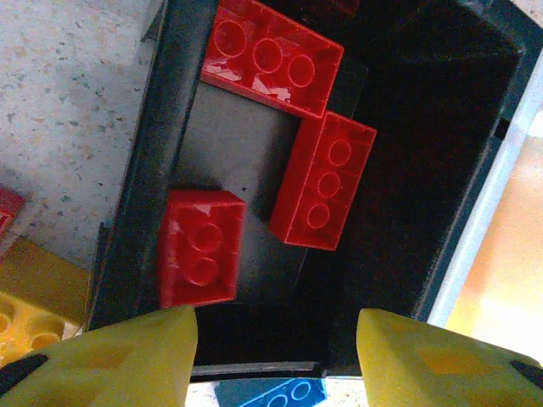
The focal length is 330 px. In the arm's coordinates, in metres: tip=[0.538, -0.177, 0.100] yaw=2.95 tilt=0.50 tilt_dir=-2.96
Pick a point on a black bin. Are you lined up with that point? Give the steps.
Black bin: at (142, 195)
Going straight down, the gripper lands at: (218, 250)
Error right in the picture ≈ -0.030 m
Error up in the picture ≈ 0.041 m
Picture right, in the arm's axes = (cos(yaw), sin(yaw)) = (cos(2.95), sin(2.95)) = (-0.982, 0.190)
Picture up, in the arm's axes = (-sin(yaw), cos(yaw)) = (-0.190, -0.982)
Move = error right × picture right + error up × picture up = -0.030 × (-0.982, 0.190) + 0.041 × (-0.190, -0.982) = (0.022, -0.046) m
New position = tip + move = (0.538, -0.177) + (0.022, -0.046) = (0.560, -0.223) m
Length of the move = √(0.022² + (-0.046)²) = 0.051 m
Lined up (within 0.02 m)? 0.051 ≥ 0.02, so no
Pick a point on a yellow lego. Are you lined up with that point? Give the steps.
Yellow lego: at (25, 314)
Going straight down, the gripper lands at: (218, 250)
Error right in the picture ≈ -0.068 m
Error up in the picture ≈ -0.005 m
Picture right, in the arm's axes = (cos(yaw), sin(yaw)) = (cos(2.95), sin(2.95)) = (-0.982, 0.190)
Picture up, in the arm's axes = (-sin(yaw), cos(yaw)) = (-0.190, -0.982)
Move = error right × picture right + error up × picture up = -0.068 × (-0.982, 0.190) + (-0.005) × (-0.190, -0.982) = (0.068, -0.008) m
New position = tip + move = (0.538, -0.177) + (0.068, -0.008) = (0.606, -0.185) m
Length of the move = √(0.068² + (-0.008)²) = 0.068 m
Lined up (within 0.02 m)? 0.068 ≥ 0.02, so no
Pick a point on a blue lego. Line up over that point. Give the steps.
Blue lego: at (284, 393)
Going straight down, the gripper lands at: (218, 250)
Error right in the picture ≈ 0.037 m
Error up in the picture ≈ -0.104 m
Picture right, in the arm's axes = (cos(yaw), sin(yaw)) = (cos(2.95), sin(2.95)) = (-0.982, 0.190)
Picture up, in the arm's axes = (-sin(yaw), cos(yaw)) = (-0.190, -0.982)
Move = error right × picture right + error up × picture up = 0.037 × (-0.982, 0.190) + (-0.104) × (-0.190, -0.982) = (-0.017, 0.109) m
New position = tip + move = (0.538, -0.177) + (-0.017, 0.109) = (0.521, -0.068) m
Length of the move = √((-0.017)² + 0.109²) = 0.110 m
Lined up before the move (within 0.02 m)? 0.110 ≥ 0.02, so no
